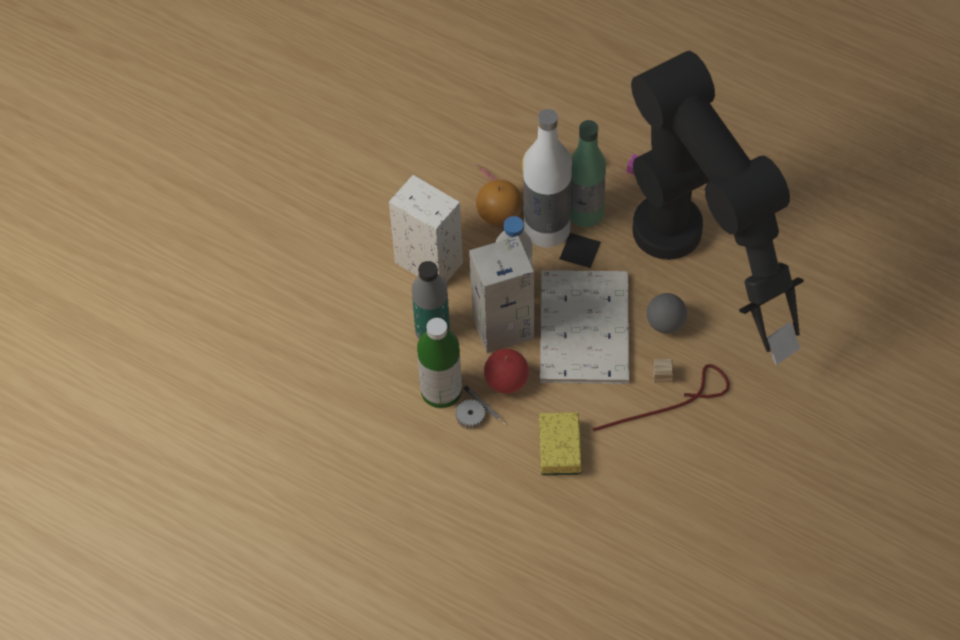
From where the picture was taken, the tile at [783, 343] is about 3.33 m away.
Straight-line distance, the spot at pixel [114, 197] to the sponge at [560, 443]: 0.88 m.
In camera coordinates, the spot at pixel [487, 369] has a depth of 3.36 m.
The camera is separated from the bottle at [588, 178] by 3.44 m.
